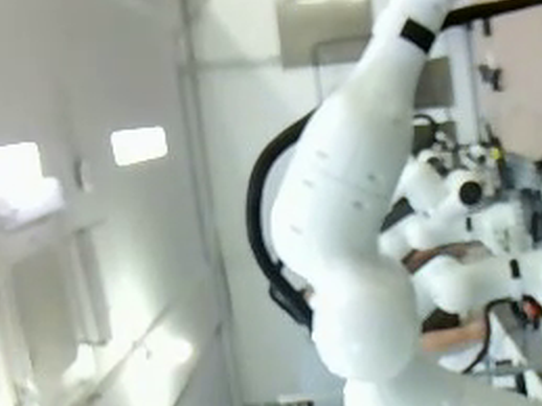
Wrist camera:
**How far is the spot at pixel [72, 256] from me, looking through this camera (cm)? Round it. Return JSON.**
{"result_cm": 332}

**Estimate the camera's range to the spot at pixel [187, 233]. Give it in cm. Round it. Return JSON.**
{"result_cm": 525}

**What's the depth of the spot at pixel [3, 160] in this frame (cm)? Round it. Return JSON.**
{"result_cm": 284}

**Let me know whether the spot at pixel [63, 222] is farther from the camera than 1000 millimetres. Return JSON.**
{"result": true}

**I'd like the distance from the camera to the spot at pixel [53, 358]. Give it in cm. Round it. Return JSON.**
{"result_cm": 297}

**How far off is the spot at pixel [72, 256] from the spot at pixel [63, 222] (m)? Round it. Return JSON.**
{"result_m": 0.15}

